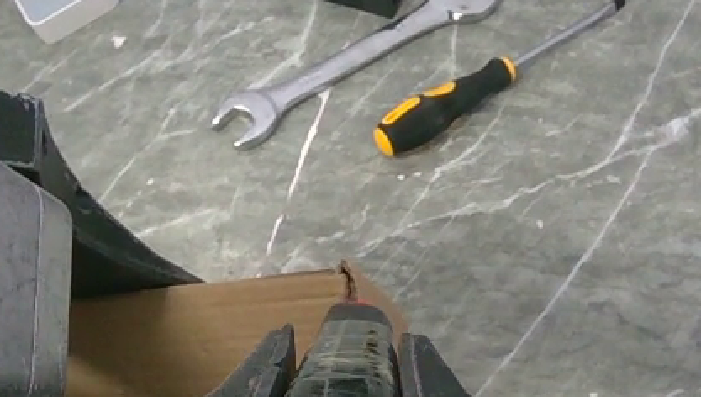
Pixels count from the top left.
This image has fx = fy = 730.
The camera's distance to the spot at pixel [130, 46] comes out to 0.57m.
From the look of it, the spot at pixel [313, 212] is 0.47m from the camera.
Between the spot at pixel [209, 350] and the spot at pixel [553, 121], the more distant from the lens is the spot at pixel [553, 121].
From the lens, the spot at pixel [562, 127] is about 0.47m away.
